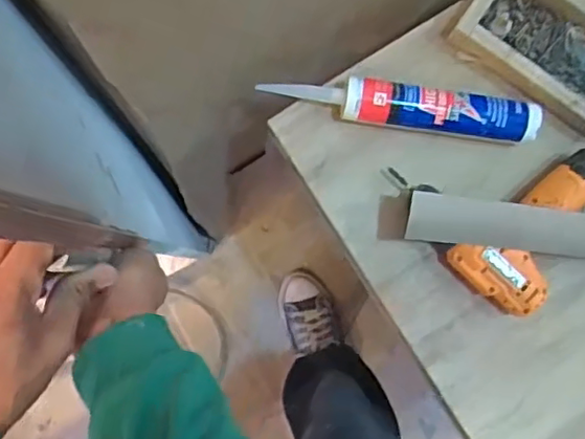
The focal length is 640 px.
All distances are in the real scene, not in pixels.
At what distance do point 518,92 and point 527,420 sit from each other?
14.83 inches

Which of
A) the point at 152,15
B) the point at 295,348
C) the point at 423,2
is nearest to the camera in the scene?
the point at 152,15

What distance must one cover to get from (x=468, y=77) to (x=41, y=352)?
56.1 cm

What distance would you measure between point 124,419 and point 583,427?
0.575 m

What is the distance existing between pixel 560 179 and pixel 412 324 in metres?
0.226

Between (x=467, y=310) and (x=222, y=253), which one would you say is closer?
(x=467, y=310)

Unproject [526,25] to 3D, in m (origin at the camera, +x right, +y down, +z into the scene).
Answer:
(0.266, -0.220, 0.731)

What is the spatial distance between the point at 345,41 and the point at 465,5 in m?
0.151

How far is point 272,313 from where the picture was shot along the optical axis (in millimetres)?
1253

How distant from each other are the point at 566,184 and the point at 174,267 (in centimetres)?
74.3

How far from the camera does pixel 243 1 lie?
0.608 m

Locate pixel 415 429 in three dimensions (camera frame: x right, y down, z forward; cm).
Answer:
(24.6, 41.6, 126.7)

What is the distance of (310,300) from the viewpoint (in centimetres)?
123.8

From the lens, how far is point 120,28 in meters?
0.525

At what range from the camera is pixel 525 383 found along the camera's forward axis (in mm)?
739

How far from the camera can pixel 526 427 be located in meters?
0.740

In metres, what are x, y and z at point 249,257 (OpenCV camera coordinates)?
(-0.088, 0.077, 1.306)

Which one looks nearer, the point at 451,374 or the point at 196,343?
the point at 451,374

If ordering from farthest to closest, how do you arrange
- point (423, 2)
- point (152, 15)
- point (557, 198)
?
point (423, 2) → point (557, 198) → point (152, 15)

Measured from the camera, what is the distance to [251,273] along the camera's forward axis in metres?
1.273

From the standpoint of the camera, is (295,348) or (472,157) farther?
(295,348)

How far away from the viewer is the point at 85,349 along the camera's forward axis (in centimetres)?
42.2

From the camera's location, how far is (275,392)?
1.230 meters
